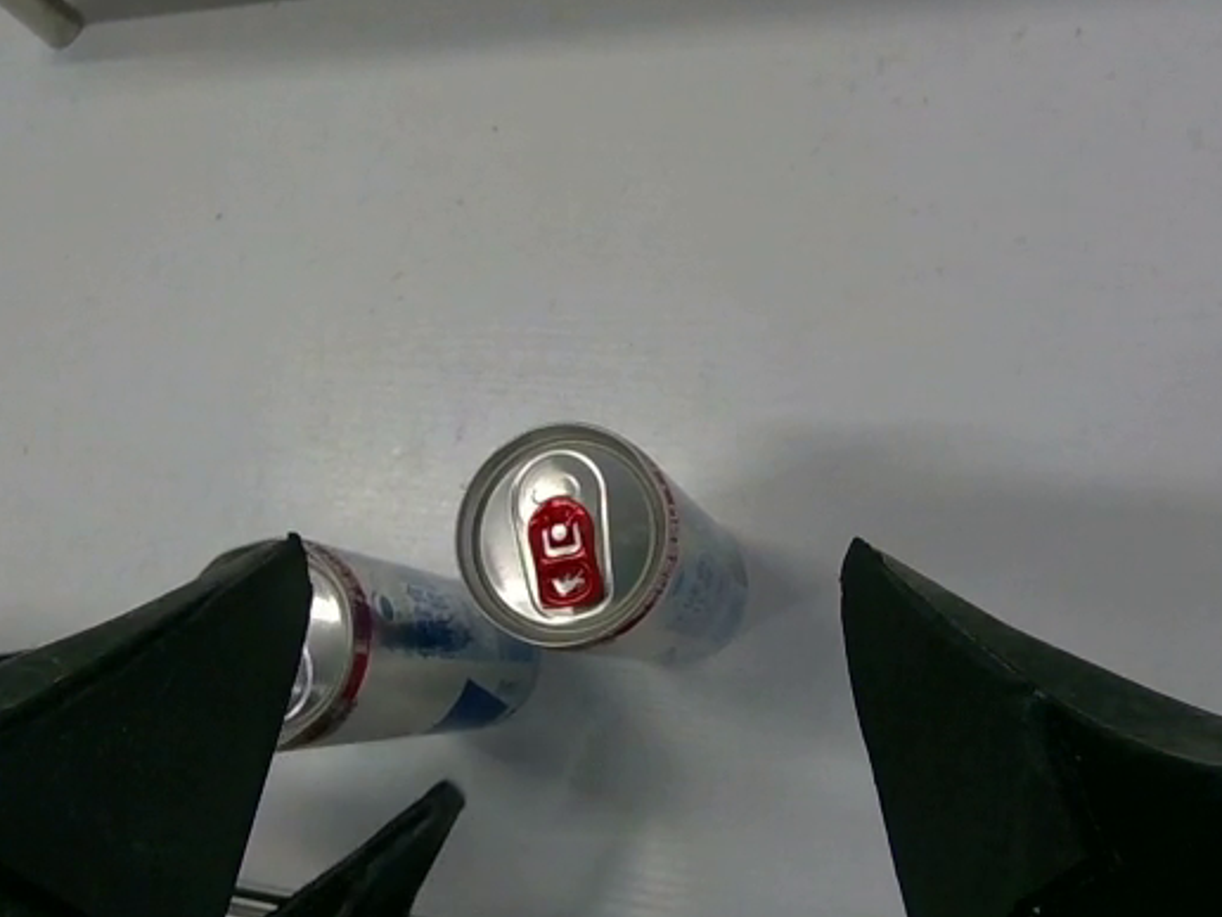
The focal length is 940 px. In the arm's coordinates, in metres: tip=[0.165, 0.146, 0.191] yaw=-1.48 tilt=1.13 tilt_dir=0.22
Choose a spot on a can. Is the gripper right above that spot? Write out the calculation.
Can: pixel (588, 553)
Going straight down, the gripper lands at: (661, 604)
Offset right in the image ≈ -0.015 m
Offset up in the image ≈ 0.010 m
Image right, in the arm's axes = (cos(yaw), sin(yaw)) = (cos(-1.48), sin(-1.48)) = (0.091, -0.996)
Image up, in the arm's axes = (-sin(yaw), cos(yaw)) = (0.996, 0.091)
Move = offset right × image right + offset up × image up = -0.015 × (0.091, -0.996) + 0.010 × (0.996, 0.091) = (0.009, 0.016) m
Goal = tip + move = (0.165, 0.146) + (0.009, 0.016) = (0.174, 0.162) m
Length of the move = √(0.009² + 0.016²) = 0.018 m
Lined up (within 0.02 m)? 0.018 < 0.02, so yes
